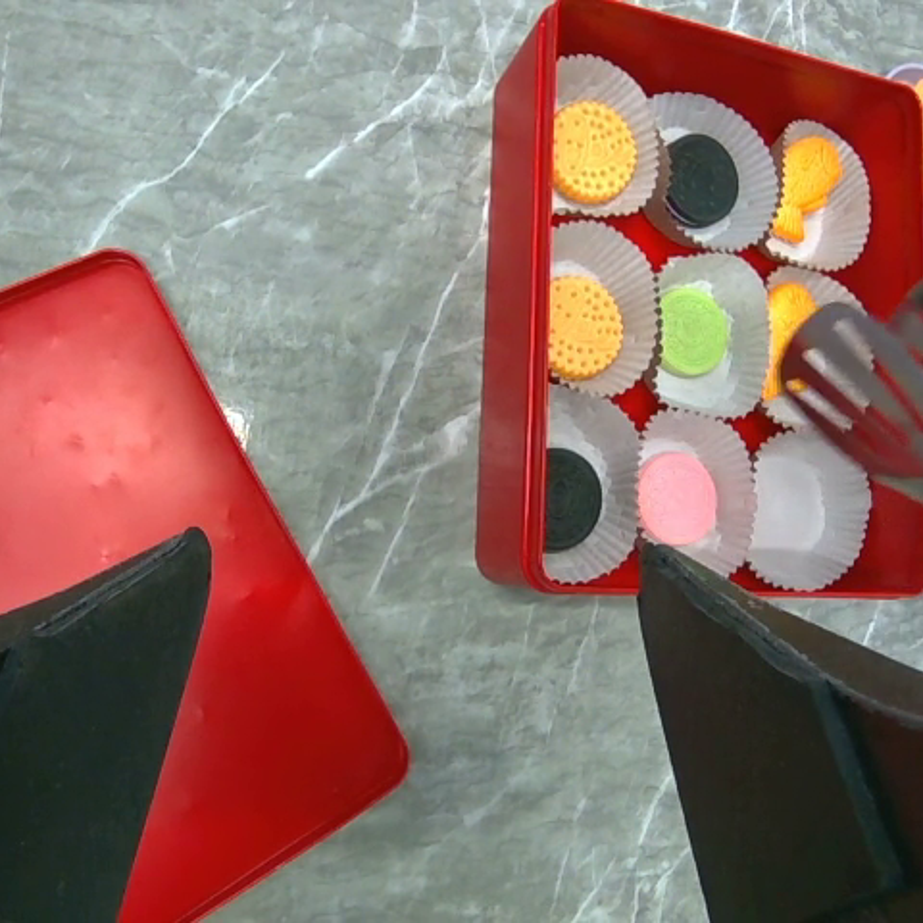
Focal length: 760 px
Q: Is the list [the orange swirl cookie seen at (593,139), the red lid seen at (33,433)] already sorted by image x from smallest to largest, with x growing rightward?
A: No.
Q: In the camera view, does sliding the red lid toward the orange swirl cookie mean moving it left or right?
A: Right.
